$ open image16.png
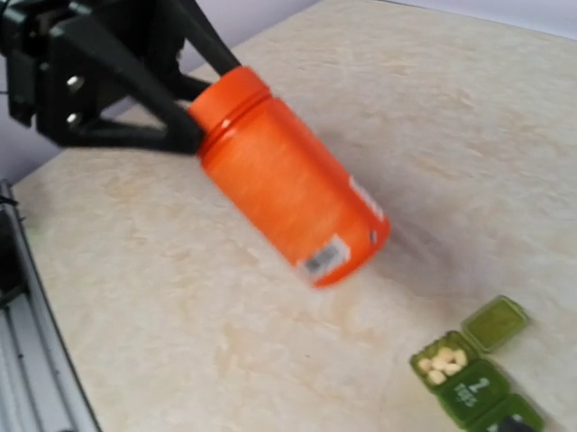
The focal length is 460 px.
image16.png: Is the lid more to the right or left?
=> right
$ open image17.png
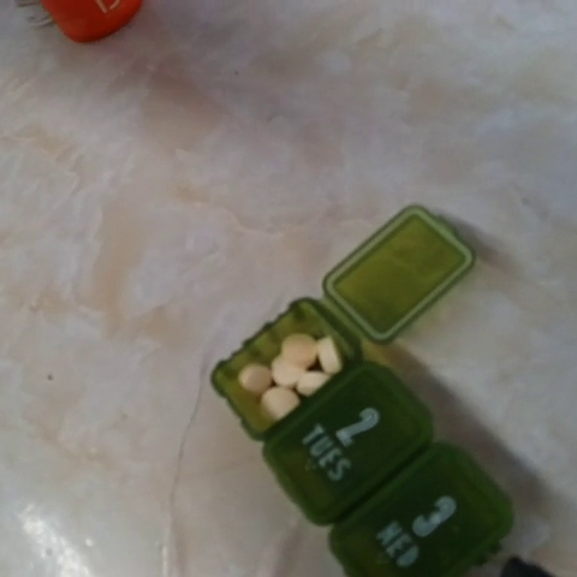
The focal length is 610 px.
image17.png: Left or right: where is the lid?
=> right
